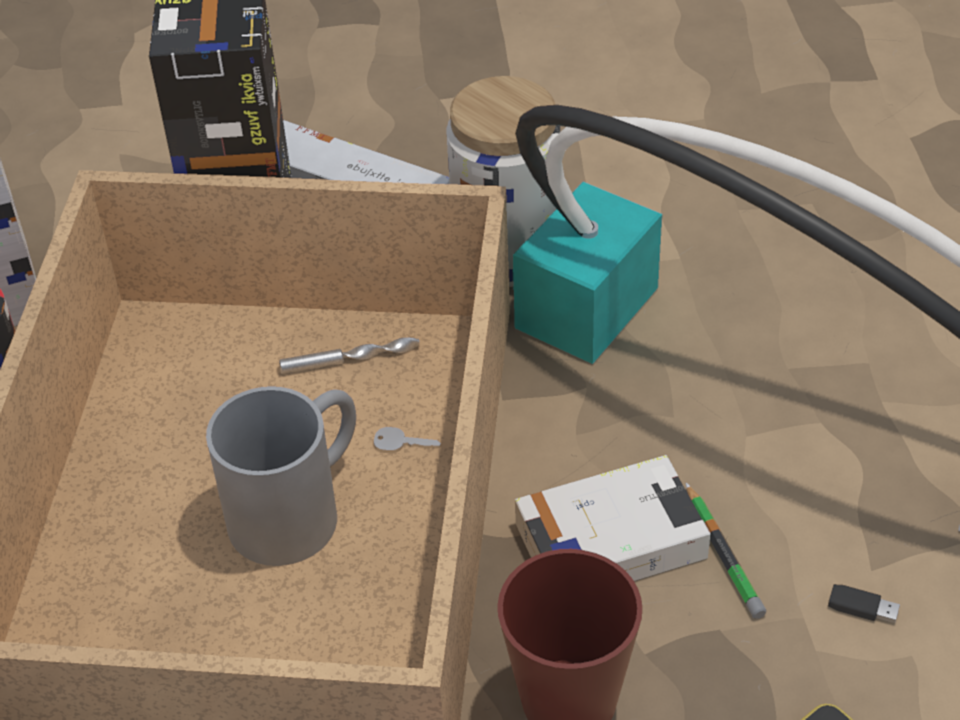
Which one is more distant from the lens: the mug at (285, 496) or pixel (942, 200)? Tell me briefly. pixel (942, 200)
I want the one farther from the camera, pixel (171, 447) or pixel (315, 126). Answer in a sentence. That's pixel (315, 126).
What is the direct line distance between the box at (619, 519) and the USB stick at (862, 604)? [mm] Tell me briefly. Just about 159 millimetres.
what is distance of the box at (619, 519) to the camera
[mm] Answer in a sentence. It's about 1089 millimetres away.
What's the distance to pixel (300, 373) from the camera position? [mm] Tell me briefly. Roughly 1219 millimetres from the viewpoint.
